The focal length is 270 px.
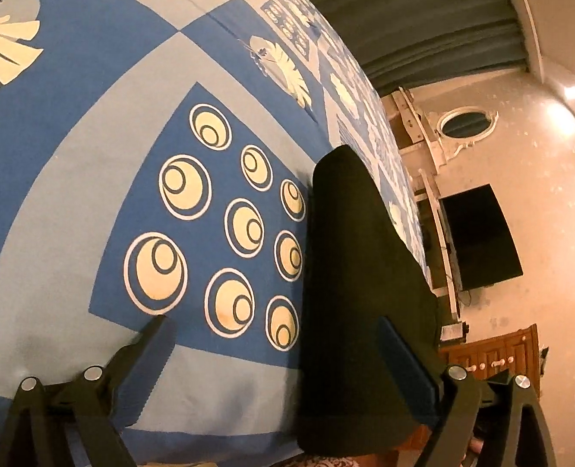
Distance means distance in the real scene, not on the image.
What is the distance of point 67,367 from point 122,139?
101 millimetres

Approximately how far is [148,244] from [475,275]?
188.1cm

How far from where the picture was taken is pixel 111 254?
8.5cm

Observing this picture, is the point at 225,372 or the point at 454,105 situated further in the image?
the point at 454,105

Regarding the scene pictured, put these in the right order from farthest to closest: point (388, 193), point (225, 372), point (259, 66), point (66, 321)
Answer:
point (388, 193)
point (259, 66)
point (225, 372)
point (66, 321)

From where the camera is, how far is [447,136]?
2.204 m

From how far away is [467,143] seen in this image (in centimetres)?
204.1

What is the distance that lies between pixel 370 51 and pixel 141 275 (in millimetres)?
3329

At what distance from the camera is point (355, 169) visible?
232 millimetres

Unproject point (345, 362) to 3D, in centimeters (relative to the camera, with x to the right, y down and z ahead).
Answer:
(3.7, 8.0, 14.6)

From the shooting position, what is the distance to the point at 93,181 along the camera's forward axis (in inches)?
3.32

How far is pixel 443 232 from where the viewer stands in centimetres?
169.7

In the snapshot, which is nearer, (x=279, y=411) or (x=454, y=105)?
(x=279, y=411)

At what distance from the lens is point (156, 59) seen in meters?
0.125

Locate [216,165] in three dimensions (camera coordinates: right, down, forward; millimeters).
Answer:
(-42, -41, 149)

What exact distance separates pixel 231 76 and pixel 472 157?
2638 millimetres

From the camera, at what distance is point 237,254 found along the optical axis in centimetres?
14.5

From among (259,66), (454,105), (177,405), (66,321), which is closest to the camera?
(66,321)

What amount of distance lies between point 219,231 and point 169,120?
0.070m

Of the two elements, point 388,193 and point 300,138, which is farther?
point 388,193

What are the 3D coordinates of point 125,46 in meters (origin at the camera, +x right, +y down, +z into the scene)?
(-0.096, -0.116, 0.106)

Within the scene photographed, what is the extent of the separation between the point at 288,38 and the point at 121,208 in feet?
1.460

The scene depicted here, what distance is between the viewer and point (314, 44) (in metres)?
0.515
